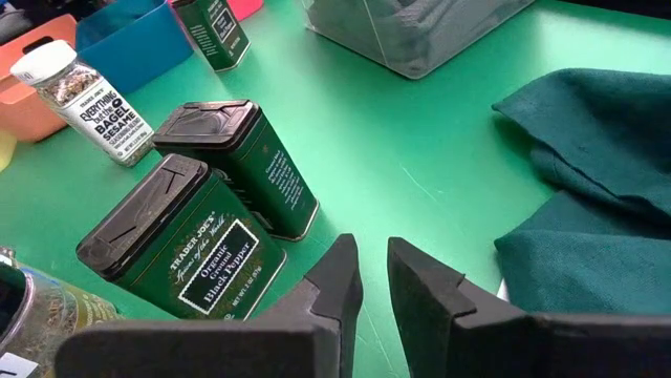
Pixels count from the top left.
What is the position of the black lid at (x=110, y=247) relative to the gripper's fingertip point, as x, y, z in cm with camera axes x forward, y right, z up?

[1.7, -9.6, -0.2]

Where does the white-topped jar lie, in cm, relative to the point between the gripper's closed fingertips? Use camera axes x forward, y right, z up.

[16.9, -22.4, 9.8]

